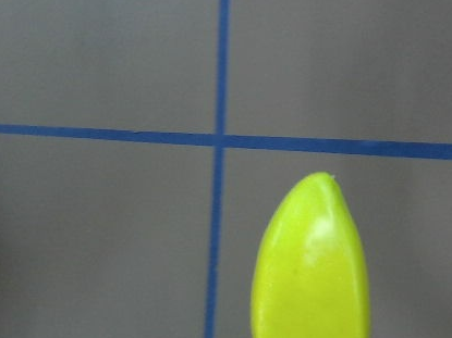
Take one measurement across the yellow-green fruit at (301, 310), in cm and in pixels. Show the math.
Actual span ~ 3.3 cm
Opposite edges: (251, 311), (368, 309)
Span in the image = sqrt((368 - 251)**2 + (311 - 309)**2) = 117 px
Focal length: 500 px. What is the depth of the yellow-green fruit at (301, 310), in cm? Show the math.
Depth = focal length * actual span / span in the image = 500 * 3.3 / 117 = 14.1 cm
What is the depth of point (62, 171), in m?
0.511
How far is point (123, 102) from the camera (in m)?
0.465
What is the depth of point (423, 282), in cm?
32.0
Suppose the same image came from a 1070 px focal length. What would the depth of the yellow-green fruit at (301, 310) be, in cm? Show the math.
Depth = focal length * actual span / span in the image = 1070 * 3.3 / 117 = 30.2 cm
